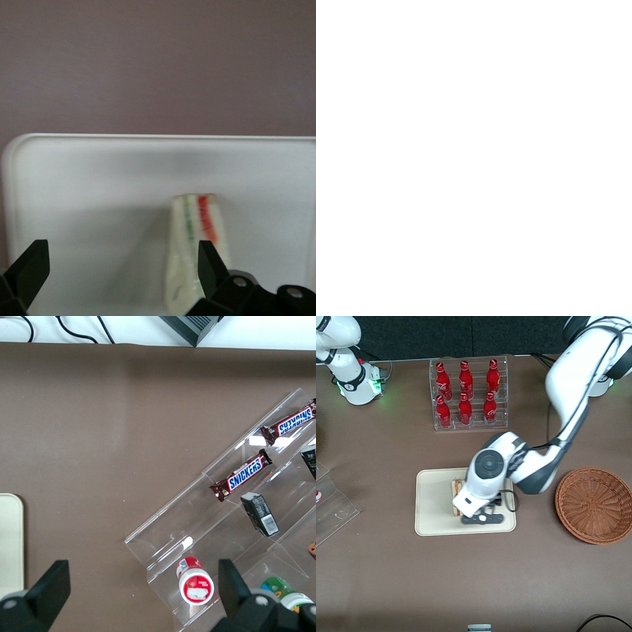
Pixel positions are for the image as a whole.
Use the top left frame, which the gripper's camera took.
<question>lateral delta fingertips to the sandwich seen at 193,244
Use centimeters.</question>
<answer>right by 6.0cm</answer>
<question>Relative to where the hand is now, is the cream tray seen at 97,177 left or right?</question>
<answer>left</answer>
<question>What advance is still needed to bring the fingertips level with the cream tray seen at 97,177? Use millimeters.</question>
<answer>roughly 124mm</answer>
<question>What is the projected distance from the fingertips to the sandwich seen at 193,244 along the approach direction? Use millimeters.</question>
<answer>roughly 75mm</answer>
